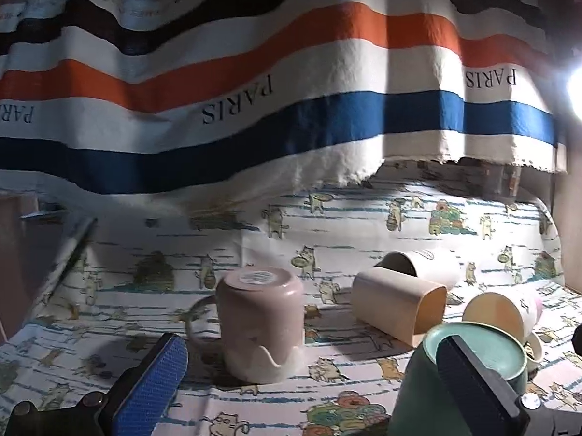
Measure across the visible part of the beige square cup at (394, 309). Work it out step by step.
True span ≈ 7.1 cm
Endpoints: (388, 333), (405, 274)
Apparent span = √((405 − 388)² + (333 − 274)²) = 61 px
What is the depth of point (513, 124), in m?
0.401
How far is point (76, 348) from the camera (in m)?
0.264
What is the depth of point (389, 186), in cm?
55.2
